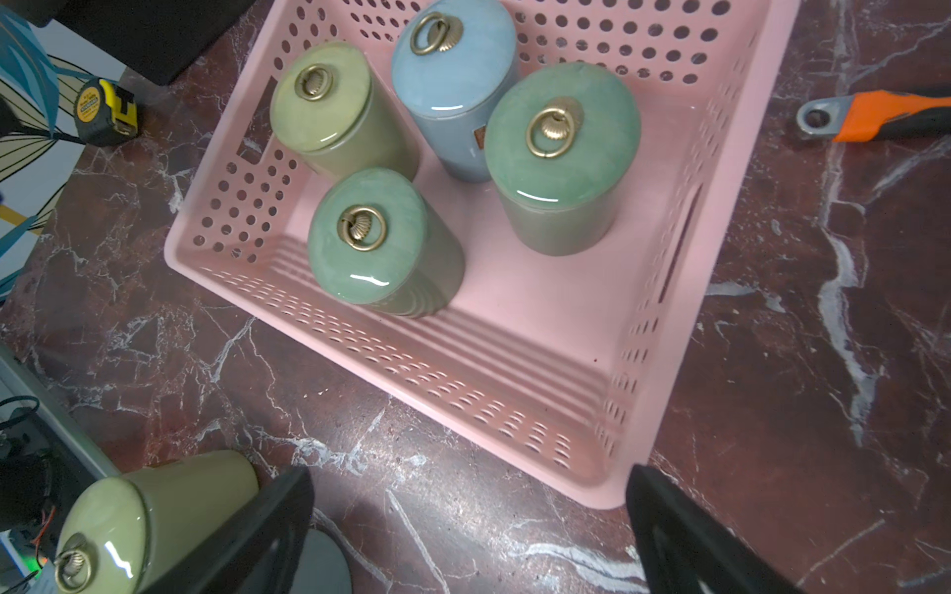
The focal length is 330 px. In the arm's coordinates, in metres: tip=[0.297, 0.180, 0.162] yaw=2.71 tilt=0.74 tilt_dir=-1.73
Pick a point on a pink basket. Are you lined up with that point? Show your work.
Pink basket: pixel (543, 366)
Going straight down, the gripper lands at: (504, 442)
Offset right in the picture ≈ 0.017 m
Offset up in the picture ≈ 0.037 m
Picture right, in the arm's axes = (cos(yaw), sin(yaw)) = (cos(2.71), sin(2.71)) = (-0.908, 0.418)
Picture up, in the arm's axes = (-sin(yaw), cos(yaw)) = (-0.418, -0.908)
Move = offset right * picture right + offset up * picture up = 0.017 * (-0.908, 0.418) + 0.037 * (-0.418, -0.908) = (-0.031, -0.026) m
Goal = tip + move = (0.297, 0.180) + (-0.031, -0.026) = (0.266, 0.154) m
Distance to move = sqrt((-0.031)^2 + (-0.026)^2) = 0.040 m
Lined up (within 0.02 m)? 0.040 >= 0.02, so no
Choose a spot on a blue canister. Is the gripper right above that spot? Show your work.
Blue canister: pixel (453, 56)
Going straight down, the gripper lands at: (504, 442)
Offset right in the picture ≈ -0.022 m
Offset up in the picture ≈ 0.196 m
Picture right, in the arm's axes = (cos(yaw), sin(yaw)) = (cos(2.71), sin(2.71)) = (-0.908, 0.418)
Picture up, in the arm's axes = (-sin(yaw), cos(yaw)) = (-0.418, -0.908)
Move = offset right * picture right + offset up * picture up = -0.022 * (-0.908, 0.418) + 0.196 * (-0.418, -0.908) = (-0.062, -0.187) m
Goal = tip + move = (0.297, 0.180) + (-0.062, -0.187) = (0.235, -0.007) m
Distance to move = sqrt((-0.062)^2 + (-0.187)^2) = 0.197 m
Lined up (within 0.02 m)? 0.197 >= 0.02, so no
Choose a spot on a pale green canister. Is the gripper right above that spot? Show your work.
Pale green canister: pixel (335, 118)
Going straight down, the gripper lands at: (504, 442)
Offset right in the picture ≈ -0.103 m
Offset up in the picture ≈ 0.180 m
Picture right, in the arm's axes = (cos(yaw), sin(yaw)) = (cos(2.71), sin(2.71)) = (-0.908, 0.418)
Picture up, in the arm's axes = (-sin(yaw), cos(yaw)) = (-0.418, -0.908)
Move = offset right * picture right + offset up * picture up = -0.103 * (-0.908, 0.418) + 0.180 * (-0.418, -0.908) = (0.018, -0.206) m
Goal = tip + move = (0.297, 0.180) + (0.018, -0.206) = (0.315, -0.026) m
Distance to move = sqrt(0.018^2 + (-0.206)^2) = 0.207 m
Lined up (within 0.02 m)? 0.207 >= 0.02, so no
